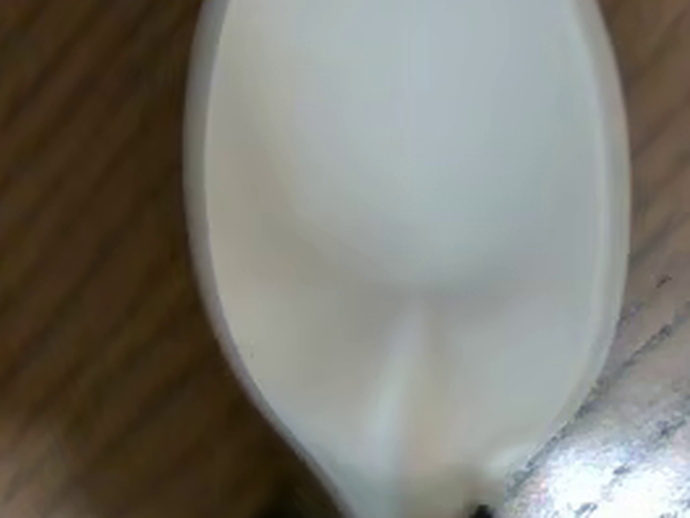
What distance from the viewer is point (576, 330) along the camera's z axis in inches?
3.29

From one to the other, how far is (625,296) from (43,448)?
6.5 centimetres

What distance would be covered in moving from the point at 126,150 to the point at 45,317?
0.020 metres

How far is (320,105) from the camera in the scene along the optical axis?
7.9cm

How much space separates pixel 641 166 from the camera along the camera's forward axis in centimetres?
8.2

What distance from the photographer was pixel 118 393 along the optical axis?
9.2 cm

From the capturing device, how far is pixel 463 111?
0.257 ft

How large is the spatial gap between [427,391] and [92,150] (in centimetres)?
4.1

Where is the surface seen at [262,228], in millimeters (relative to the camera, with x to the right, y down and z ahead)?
(-8, -3, 82)

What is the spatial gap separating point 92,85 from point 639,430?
0.066 meters

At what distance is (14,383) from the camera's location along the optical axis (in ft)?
0.302

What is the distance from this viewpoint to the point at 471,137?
0.259ft

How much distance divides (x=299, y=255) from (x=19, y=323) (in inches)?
1.24

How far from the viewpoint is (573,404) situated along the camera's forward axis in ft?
0.289

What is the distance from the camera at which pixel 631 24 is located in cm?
7.8

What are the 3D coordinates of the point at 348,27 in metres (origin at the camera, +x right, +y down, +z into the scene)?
(0.000, -0.021, 0.077)

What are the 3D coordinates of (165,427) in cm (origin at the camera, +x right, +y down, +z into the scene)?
(-1.9, 1.8, 9.2)

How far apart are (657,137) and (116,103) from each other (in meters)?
0.052
